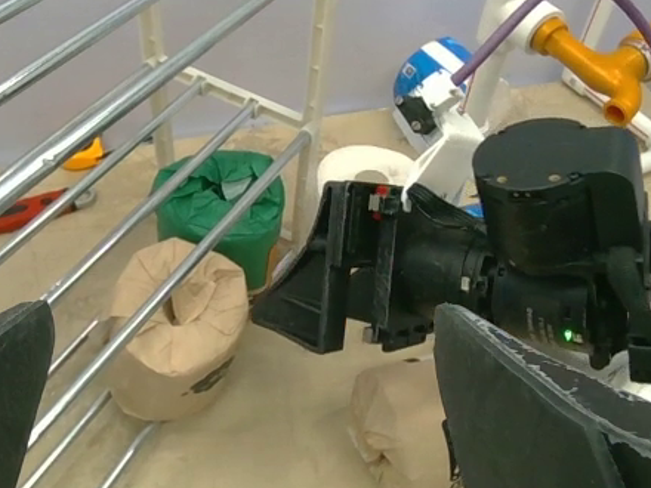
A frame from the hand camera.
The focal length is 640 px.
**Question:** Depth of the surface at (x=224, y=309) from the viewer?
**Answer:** That's 48.9cm.

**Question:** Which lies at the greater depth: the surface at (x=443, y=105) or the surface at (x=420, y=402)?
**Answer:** The surface at (x=420, y=402).

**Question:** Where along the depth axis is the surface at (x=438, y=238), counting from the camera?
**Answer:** Depth: 36.5cm.

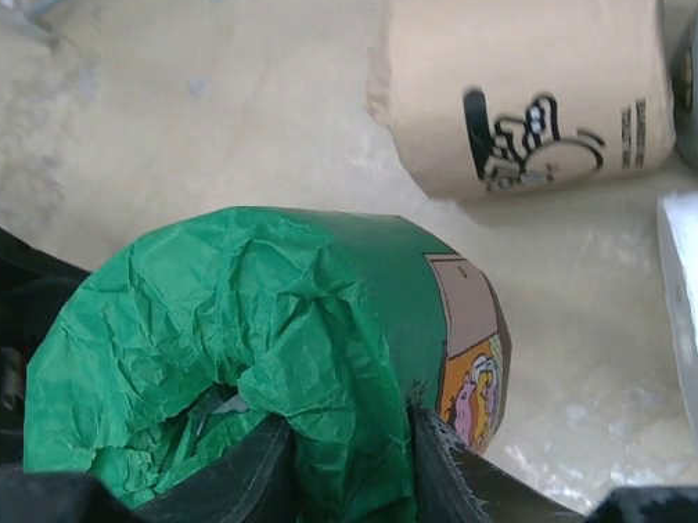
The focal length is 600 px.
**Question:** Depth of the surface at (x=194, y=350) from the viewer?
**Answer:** That's 14.1cm.

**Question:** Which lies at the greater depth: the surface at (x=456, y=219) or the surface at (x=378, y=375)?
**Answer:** The surface at (x=456, y=219).

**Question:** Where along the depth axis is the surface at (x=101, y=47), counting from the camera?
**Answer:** Depth: 47.5cm.

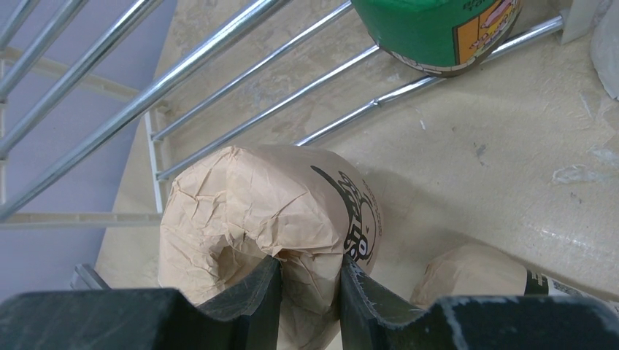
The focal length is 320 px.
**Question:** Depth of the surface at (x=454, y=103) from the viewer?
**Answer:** That's 27.1cm.

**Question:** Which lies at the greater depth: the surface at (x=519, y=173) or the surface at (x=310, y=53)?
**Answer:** The surface at (x=310, y=53).

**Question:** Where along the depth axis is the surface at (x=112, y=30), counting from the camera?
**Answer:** Depth: 18.7cm.

